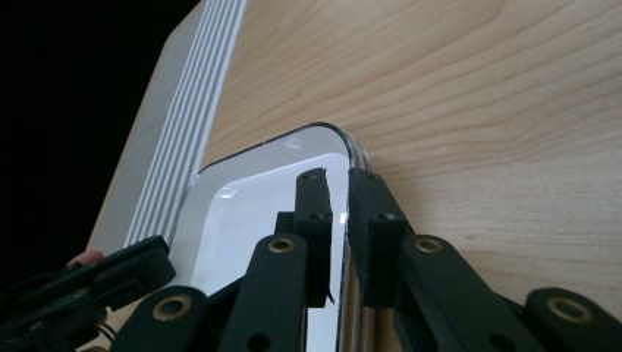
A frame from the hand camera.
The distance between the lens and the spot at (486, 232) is 11.5 centimeters.
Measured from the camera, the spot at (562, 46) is 11.9 centimeters away.
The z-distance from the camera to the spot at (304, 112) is 22.0 centimeters.
